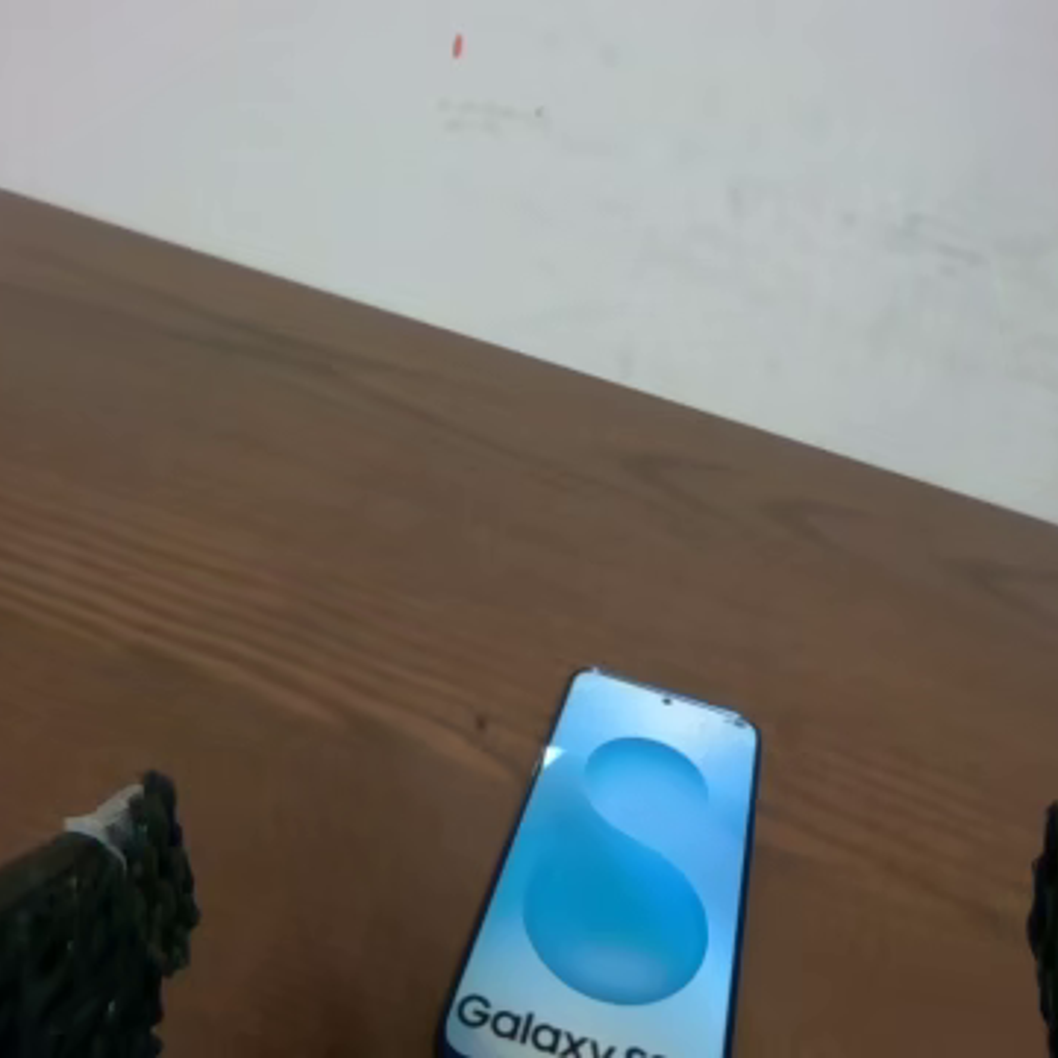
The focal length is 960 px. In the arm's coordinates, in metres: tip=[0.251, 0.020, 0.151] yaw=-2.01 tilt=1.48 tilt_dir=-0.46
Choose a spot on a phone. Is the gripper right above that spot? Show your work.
Phone: at (598, 974)
Where the gripper would land: below the image
Gap right in the image ≈ 0.035 m
Gap up in the image ≈ 0.095 m
Image right, in the arm's axes = (cos(yaw), sin(yaw)) = (cos(-2.01), sin(-2.01)) = (-0.425, -0.905)
Image up, in the arm's axes = (-sin(yaw), cos(yaw)) = (0.905, -0.425)
Move = gap right * image right + gap up * image up = 0.035 * (-0.425, -0.905) + 0.095 * (0.905, -0.425) = (0.071, -0.072) m
Goal = tip + move = (0.251, 0.020) + (0.071, -0.072) = (0.322, -0.052) m
Distance to move = sqrt(0.071^2 + (-0.072)^2) = 0.101 m
Lined up (within 0.02 m)? 0.101 >= 0.02, so no
